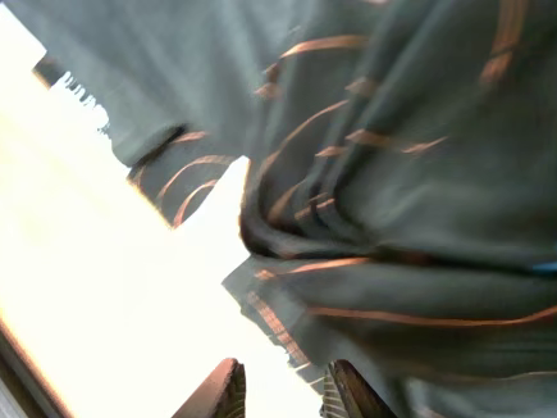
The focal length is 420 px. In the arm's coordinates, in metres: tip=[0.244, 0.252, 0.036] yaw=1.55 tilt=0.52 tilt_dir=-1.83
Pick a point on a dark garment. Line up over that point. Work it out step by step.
Dark garment: pixel (505, 183)
Going straight down, the gripper lands at: (352, 301)
Error right in the picture ≈ 0.037 m
Error up in the picture ≈ 0.046 m
Picture right, in the arm's axes = (cos(yaw), sin(yaw)) = (cos(1.55), sin(1.55)) = (0.021, 1.000)
Picture up, in the arm's axes = (-sin(yaw), cos(yaw)) = (-1.000, 0.021)
Move = error right · picture right + error up · picture up = 0.037 · (0.021, 1.000) + 0.046 · (-1.000, 0.021) = (-0.045, 0.038) m
Goal = tip + move = (0.244, 0.252) + (-0.045, 0.038) = (0.199, 0.290) m
Distance to move = √((-0.045)² + 0.038²) = 0.059 m
Lined up to begin with (within 0.02 m)? 0.059 ≥ 0.02, so no
